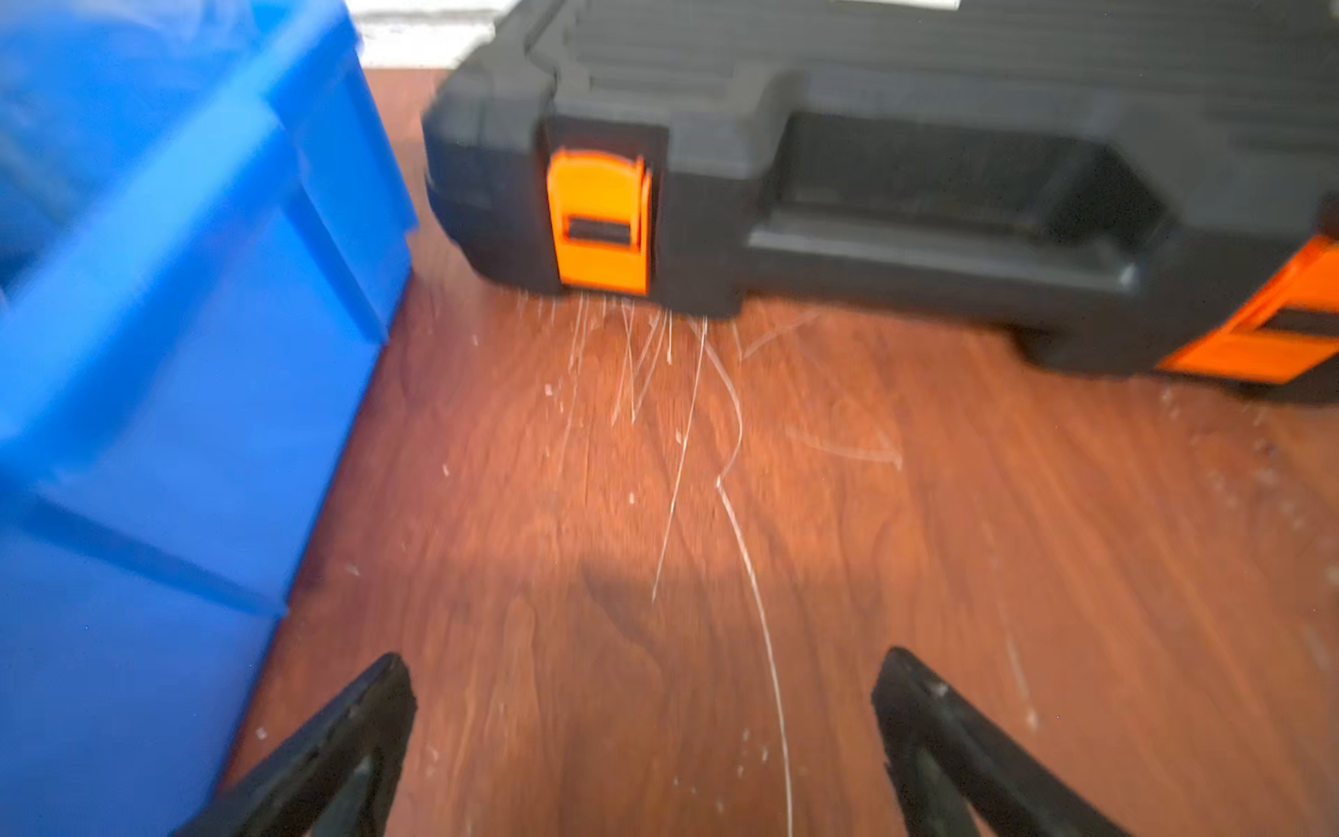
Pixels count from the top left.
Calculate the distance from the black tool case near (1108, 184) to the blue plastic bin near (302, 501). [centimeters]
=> approximately 27.8 centimetres
